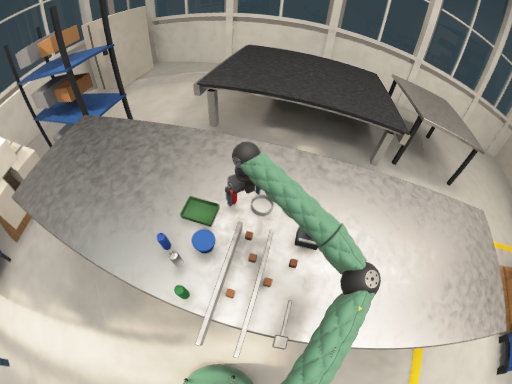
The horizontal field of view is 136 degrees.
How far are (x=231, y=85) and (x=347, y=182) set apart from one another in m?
1.75

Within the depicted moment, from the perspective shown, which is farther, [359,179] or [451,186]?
[451,186]

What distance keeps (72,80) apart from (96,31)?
3189mm

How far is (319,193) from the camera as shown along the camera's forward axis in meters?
1.05

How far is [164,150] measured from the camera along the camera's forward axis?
117.8cm

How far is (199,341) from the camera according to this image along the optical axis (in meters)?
0.57

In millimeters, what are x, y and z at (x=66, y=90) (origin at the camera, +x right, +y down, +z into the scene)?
(-1962, -1051, 1443)

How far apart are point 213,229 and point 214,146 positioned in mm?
535

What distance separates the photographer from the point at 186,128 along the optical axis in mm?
1317

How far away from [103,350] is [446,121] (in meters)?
4.56

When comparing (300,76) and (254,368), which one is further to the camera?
(300,76)

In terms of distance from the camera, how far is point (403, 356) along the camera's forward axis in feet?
3.90

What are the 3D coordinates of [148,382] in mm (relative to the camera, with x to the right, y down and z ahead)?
(-812, 1439, 1030)

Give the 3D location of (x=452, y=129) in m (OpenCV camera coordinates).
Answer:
(2.571, -0.818, 1.909)

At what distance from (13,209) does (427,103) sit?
570.8cm

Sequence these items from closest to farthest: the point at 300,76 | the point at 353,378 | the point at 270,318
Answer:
the point at 270,318 < the point at 353,378 < the point at 300,76

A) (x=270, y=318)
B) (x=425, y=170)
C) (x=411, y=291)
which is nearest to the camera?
(x=270, y=318)

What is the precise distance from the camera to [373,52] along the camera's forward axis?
11.190ft

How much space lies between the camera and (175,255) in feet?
2.35

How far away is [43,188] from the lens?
0.94 m

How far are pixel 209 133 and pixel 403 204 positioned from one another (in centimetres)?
124.6

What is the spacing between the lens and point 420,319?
0.65 m

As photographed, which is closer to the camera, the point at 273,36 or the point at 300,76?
the point at 300,76
